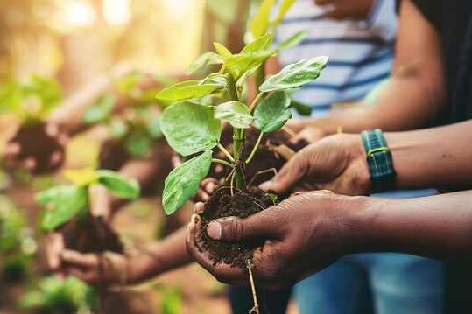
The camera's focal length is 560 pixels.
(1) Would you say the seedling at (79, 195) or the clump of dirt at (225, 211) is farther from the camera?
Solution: The seedling
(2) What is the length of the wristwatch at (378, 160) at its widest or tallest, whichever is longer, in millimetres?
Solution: Around 64 mm
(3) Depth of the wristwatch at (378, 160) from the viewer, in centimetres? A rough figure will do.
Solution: Around 57 cm
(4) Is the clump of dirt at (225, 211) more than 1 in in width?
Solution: Yes
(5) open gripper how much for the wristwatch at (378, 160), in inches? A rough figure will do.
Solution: Around 1 in
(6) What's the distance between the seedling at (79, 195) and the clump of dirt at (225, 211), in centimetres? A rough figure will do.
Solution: Around 29 cm
